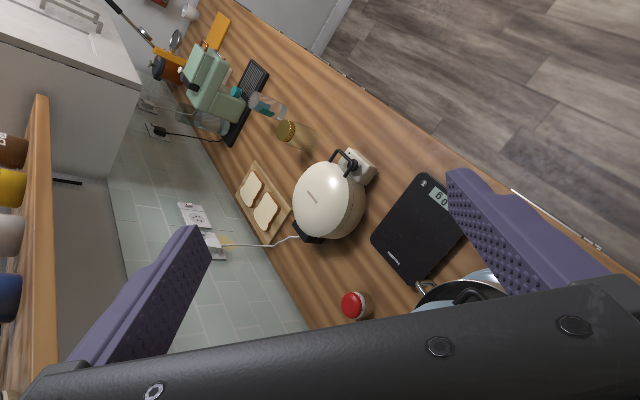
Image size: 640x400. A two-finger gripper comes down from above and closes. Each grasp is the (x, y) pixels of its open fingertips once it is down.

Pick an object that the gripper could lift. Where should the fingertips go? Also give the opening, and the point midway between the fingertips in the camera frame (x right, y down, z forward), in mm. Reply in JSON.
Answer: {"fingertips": [[355, 287], [359, 322]], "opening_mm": 82, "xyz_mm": [91, 255, 824]}

